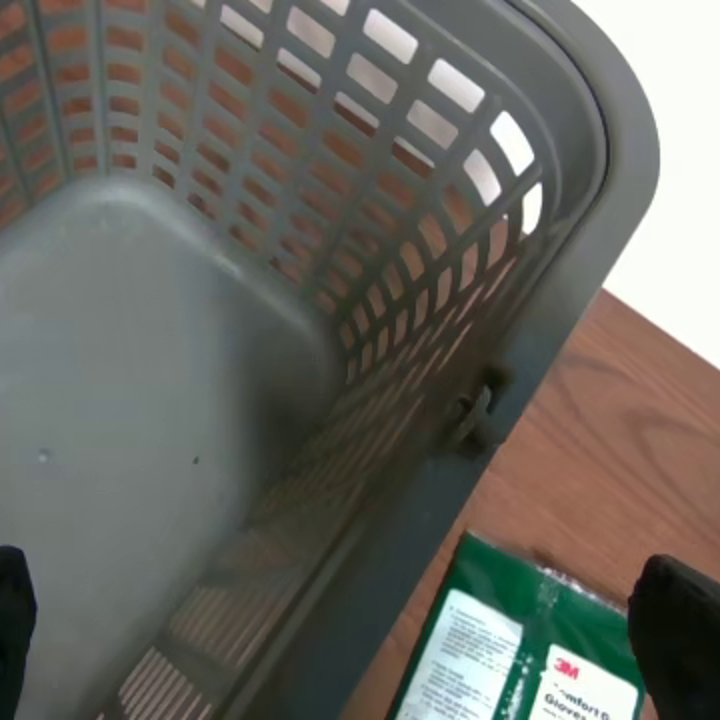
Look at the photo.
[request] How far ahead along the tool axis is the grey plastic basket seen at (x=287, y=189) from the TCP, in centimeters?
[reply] The grey plastic basket seen at (x=287, y=189): 31.5 cm.
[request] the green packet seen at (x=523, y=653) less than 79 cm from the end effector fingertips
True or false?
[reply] True.
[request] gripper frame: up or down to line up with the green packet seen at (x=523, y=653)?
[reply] Move down.
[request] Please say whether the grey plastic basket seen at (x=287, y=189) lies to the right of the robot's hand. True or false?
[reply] False.
